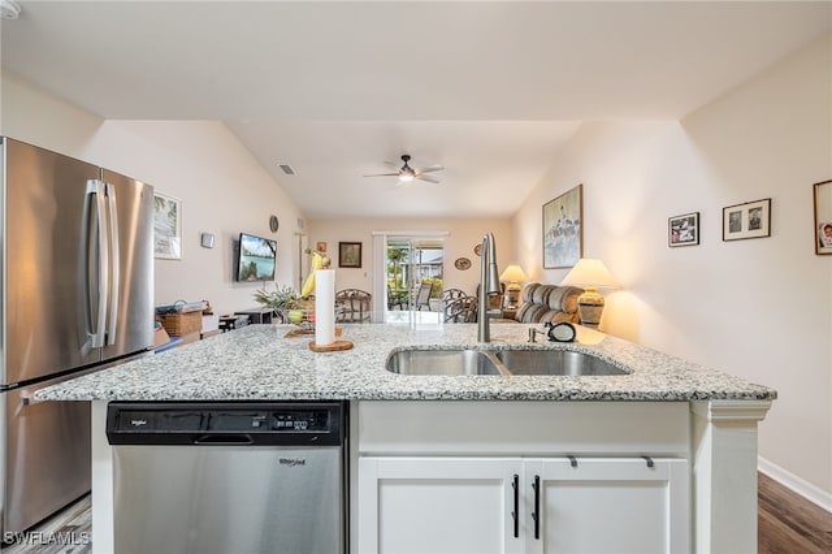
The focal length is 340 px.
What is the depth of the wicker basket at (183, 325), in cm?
285.5
